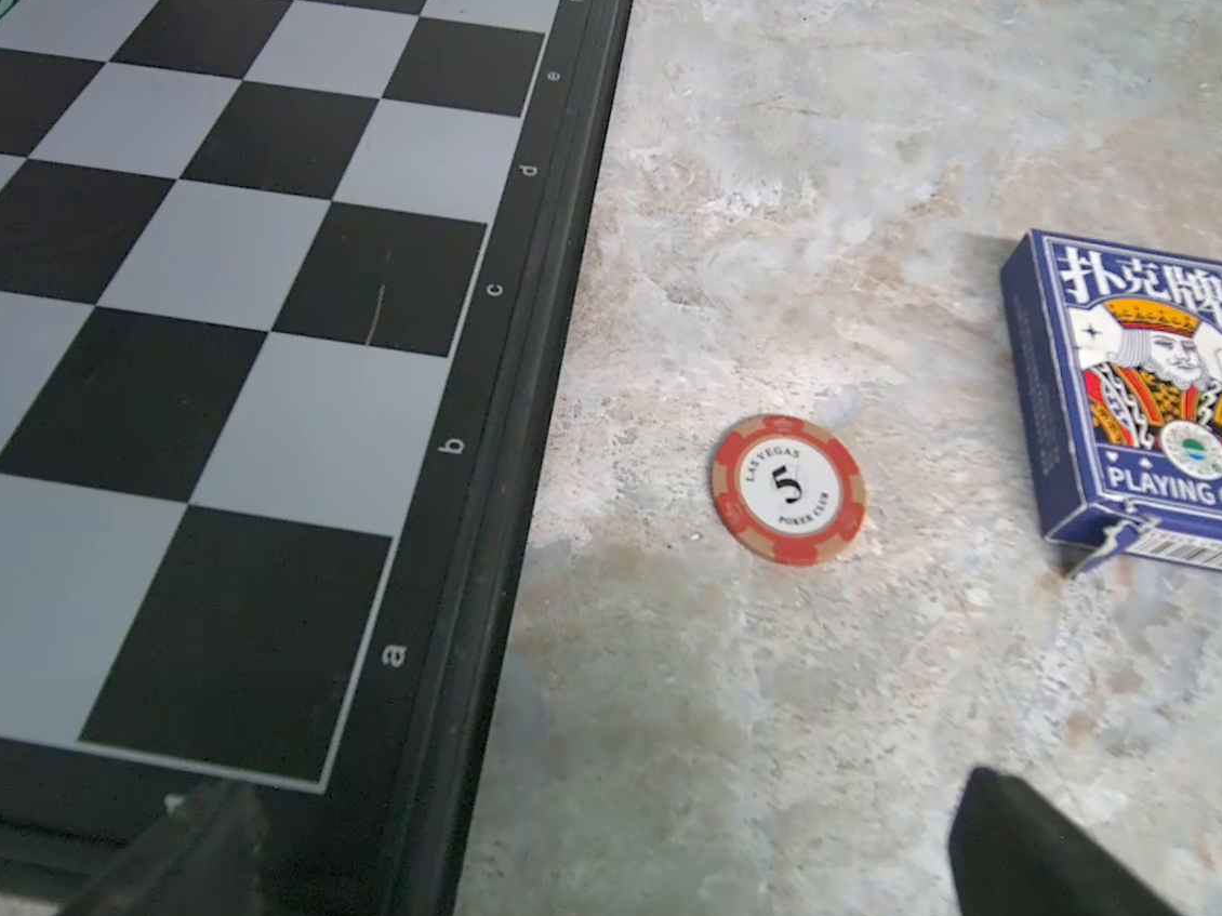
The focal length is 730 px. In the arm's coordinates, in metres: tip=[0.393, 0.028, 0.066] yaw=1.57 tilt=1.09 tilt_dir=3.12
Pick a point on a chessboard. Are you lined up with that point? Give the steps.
Chessboard: at (87, 242)
Going straight down, the gripper lands at: (596, 853)
Offset right in the image ≈ -0.122 m
Offset up in the image ≈ 0.114 m
Image right, in the arm's axes = (cos(yaw), sin(yaw)) = (cos(1.57), sin(1.57)) = (0.001, 1.000)
Image up, in the arm's axes = (-sin(yaw), cos(yaw)) = (-1.000, 0.001)
Move = offset right * image right + offset up * image up = -0.122 * (0.001, 1.000) + 0.114 * (-1.000, 0.001) = (-0.114, -0.122) m
Goal = tip + move = (0.393, 0.028) + (-0.114, -0.122) = (0.279, -0.094) m
Length of the move = sqrt((-0.114)^2 + (-0.122)^2) = 0.167 m
Lined up (within 0.02 m)? 0.167 >= 0.02, so no
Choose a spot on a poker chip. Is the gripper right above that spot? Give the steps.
Poker chip: at (789, 490)
Going straight down, the gripper lands at: (596, 853)
Offset right in the image ≈ 0.050 m
Offset up in the image ≈ 0.076 m
Image right, in the arm's axes = (cos(yaw), sin(yaw)) = (cos(1.57), sin(1.57)) = (0.001, 1.000)
Image up, in the arm's axes = (-sin(yaw), cos(yaw)) = (-1.000, 0.001)
Move = offset right * image right + offset up * image up = 0.050 * (0.001, 1.000) + 0.076 * (-1.000, 0.001) = (-0.076, 0.050) m
Goal = tip + move = (0.393, 0.028) + (-0.076, 0.050) = (0.317, 0.078) m
Length of the move = sqrt((-0.076)^2 + 0.050^2) = 0.091 m
Lined up (within 0.02 m)? 0.091 >= 0.02, so no
